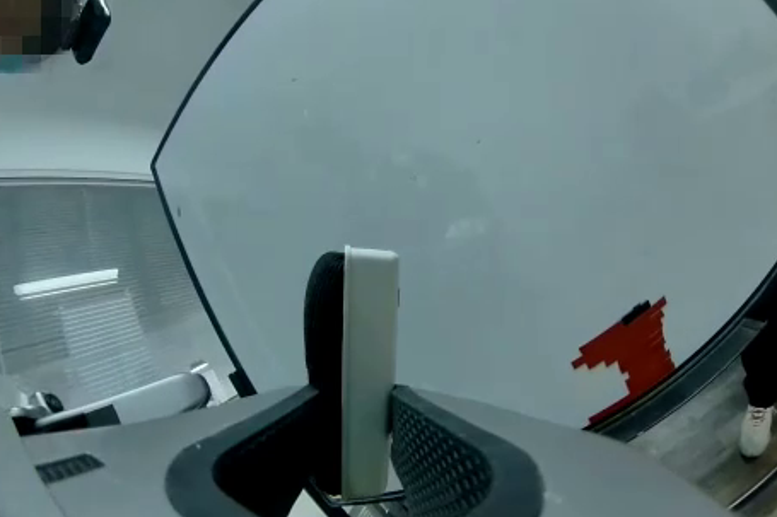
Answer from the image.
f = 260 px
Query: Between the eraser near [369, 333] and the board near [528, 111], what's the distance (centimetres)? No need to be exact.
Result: 26
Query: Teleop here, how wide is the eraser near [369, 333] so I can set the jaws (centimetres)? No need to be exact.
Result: 2
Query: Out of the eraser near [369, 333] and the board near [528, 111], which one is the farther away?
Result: board
